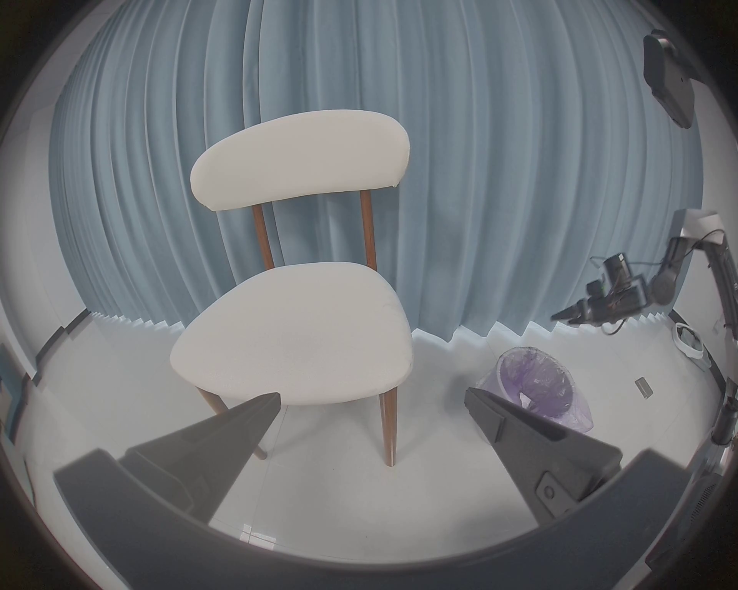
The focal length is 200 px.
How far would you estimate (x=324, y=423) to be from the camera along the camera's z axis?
1.824ft

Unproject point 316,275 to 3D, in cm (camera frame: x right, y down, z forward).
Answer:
(-12.0, -4.6, 44.1)

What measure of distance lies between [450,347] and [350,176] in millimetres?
744

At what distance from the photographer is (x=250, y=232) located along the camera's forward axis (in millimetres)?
635

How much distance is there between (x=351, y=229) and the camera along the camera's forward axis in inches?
23.67

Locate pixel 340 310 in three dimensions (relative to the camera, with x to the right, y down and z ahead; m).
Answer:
(-0.047, 0.025, 0.316)

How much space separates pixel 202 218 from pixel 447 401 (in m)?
1.09

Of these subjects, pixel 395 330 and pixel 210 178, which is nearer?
pixel 395 330

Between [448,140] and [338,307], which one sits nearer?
[338,307]

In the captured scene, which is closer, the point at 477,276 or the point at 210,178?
the point at 210,178

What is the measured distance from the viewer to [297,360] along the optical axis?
23.6 cm

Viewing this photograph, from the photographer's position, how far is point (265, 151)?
0.34 m

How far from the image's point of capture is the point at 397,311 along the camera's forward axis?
31.4 centimetres

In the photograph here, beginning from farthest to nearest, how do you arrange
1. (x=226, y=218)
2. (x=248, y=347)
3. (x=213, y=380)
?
1. (x=226, y=218)
2. (x=248, y=347)
3. (x=213, y=380)

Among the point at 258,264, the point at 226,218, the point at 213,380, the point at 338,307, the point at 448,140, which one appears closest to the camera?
the point at 213,380

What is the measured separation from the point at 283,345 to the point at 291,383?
0.208 feet

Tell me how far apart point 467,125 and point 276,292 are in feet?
2.10

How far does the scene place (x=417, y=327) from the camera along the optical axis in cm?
87.5

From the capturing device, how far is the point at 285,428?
0.53 metres

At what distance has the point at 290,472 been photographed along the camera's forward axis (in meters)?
0.42

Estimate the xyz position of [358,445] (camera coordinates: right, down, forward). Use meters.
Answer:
(-0.032, 0.438, 0.497)

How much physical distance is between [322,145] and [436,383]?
78.0cm

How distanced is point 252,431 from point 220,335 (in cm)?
27.9
